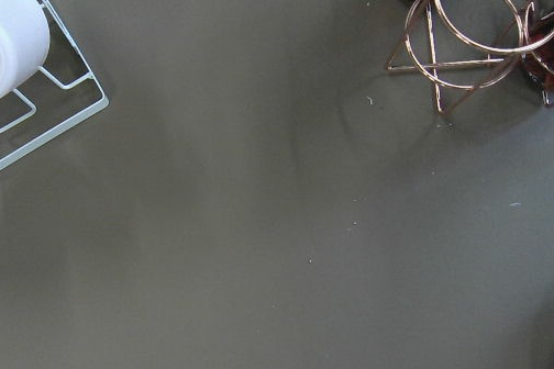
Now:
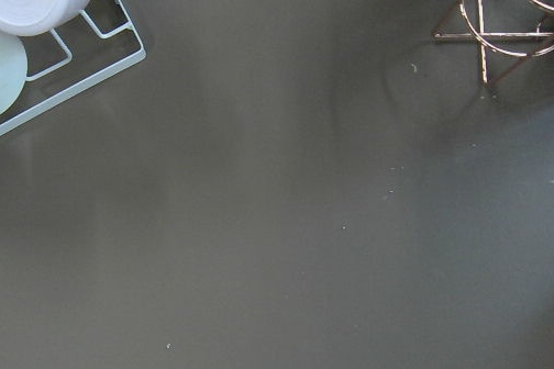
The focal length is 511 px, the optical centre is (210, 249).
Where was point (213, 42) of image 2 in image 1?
[174, 86]
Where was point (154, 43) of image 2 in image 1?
[116, 90]
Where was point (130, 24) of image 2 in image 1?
[91, 74]
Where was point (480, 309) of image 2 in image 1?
[448, 334]
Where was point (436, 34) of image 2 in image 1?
[389, 67]
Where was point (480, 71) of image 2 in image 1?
[435, 101]
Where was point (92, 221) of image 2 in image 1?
[64, 267]
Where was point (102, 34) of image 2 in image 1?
[64, 86]
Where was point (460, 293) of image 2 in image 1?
[427, 320]
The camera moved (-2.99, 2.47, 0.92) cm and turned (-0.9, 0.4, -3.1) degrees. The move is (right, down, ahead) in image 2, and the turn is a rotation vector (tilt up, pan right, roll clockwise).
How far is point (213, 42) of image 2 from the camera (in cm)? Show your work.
In image 1: (174, 86)
Lens distortion: small
With the camera's turn undone = (174, 86) rotated by (0.9, -0.4, 3.1) degrees = (179, 75)
Shift in x = 179 − 213 = -34 px
Pixels from centre = 179 − 210 = -31 px
Depth = (focal length × move right − pixels from centre × move ahead) / shift = (511 × (-2.99) − (-31) × 0.92) / (-34) = (-1527.89 − (-28.52)) / (-34) = -1499.37 / (-34) = 44.1 cm
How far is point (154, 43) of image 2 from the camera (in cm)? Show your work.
In image 1: (116, 90)
Lens distortion: small
With the camera's turn undone = (116, 90) rotated by (0.9, -0.4, 3.1) degrees = (121, 76)
Shift in x = 121 − 154 = -33 px
Pixels from centre = 121 − 210 = -89 px
Depth = (focal length × move right − pixels from centre × move ahead) / shift = (511 × (-2.99) − (-89) × 0.92) / (-33) = (-1527.89 − (-81.88)) / (-33) = -1446.01 / (-33) = 43.8 cm
